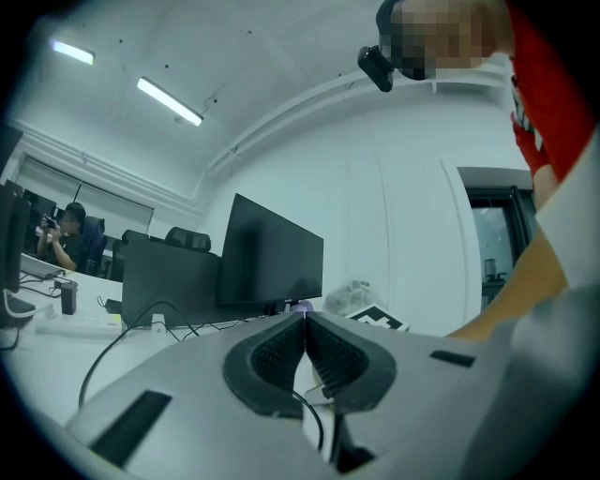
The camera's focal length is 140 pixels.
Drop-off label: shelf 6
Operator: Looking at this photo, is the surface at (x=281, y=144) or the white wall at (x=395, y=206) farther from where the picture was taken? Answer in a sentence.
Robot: The more distant is the surface at (x=281, y=144).
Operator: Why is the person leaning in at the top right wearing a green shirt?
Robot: The shirt is red, not green.
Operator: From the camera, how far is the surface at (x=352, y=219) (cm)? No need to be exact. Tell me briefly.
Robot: Somewhere near 106 centimeters.
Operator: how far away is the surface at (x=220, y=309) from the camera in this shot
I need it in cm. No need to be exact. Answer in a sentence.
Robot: I'd say 44 centimeters.
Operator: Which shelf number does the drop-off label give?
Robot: The label gives shelf 6.
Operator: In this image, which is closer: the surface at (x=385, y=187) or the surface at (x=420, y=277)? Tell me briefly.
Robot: The surface at (x=420, y=277), it seems.
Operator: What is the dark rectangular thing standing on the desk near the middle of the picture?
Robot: A computer monitor
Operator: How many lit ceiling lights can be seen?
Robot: There are two lit ceiling lights.
